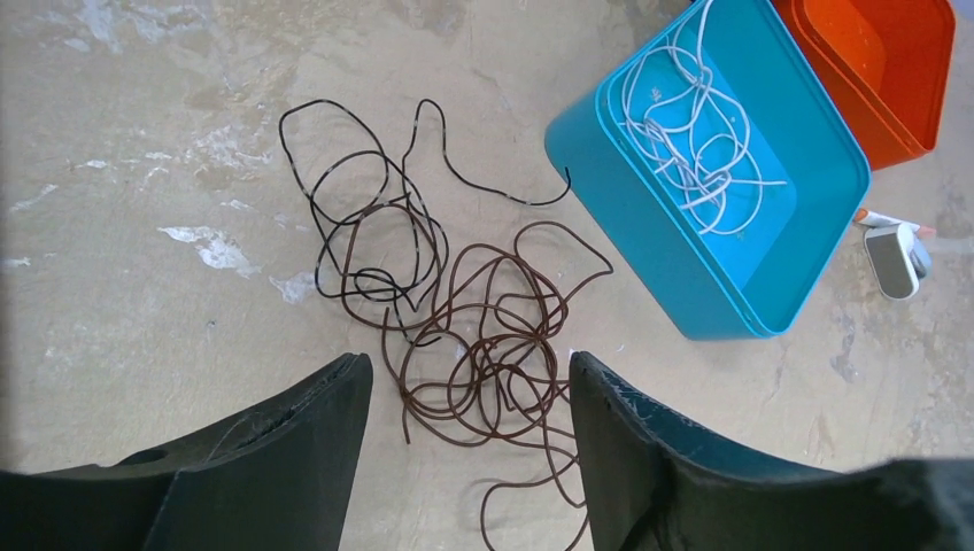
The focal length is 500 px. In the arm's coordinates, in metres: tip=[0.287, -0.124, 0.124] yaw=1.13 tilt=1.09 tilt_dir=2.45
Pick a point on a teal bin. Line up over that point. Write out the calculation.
Teal bin: pixel (728, 281)
Spot straight below the gripper: (384, 370)
Offset right in the image ≈ 0.179 m
Offset up in the image ≈ 0.049 m
Image right, in the arm's axes = (cos(yaw), sin(yaw)) = (cos(1.13), sin(1.13)) = (0.427, 0.904)
Image up, in the arm's axes = (-sin(yaw), cos(yaw)) = (-0.904, 0.427)
Move = offset right × image right + offset up × image up = 0.179 × (0.427, 0.904) + 0.049 × (-0.904, 0.427) = (0.032, 0.183) m
Goal = tip + move = (0.287, -0.124) + (0.032, 0.183) = (0.319, 0.059) m
Distance to move = √(0.032² + 0.183²) = 0.186 m
Lined up to begin with (within 0.02 m)? 0.186 ≥ 0.02, so no
